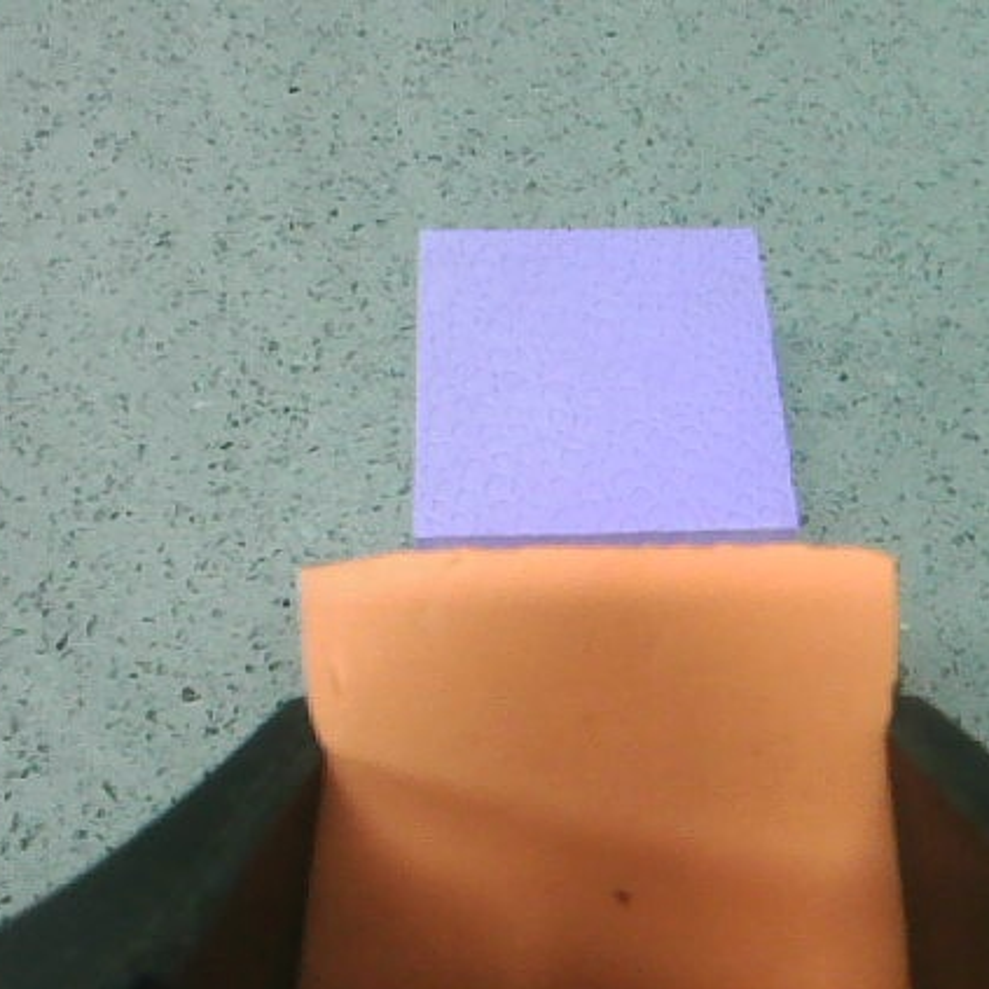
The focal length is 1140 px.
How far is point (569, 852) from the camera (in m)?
0.103
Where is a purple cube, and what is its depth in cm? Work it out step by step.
Position in the image: (597, 368)
Endpoints: (419, 386), (777, 386)
Size in pixels = 777 - 419 = 358 px
Actual size ≈ 5.9 cm
Distance from the camera = focal length · actual size / size in pixels = 1140 · 5.9 / 358 = 18.8 cm
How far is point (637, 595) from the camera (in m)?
0.107
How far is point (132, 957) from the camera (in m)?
0.072
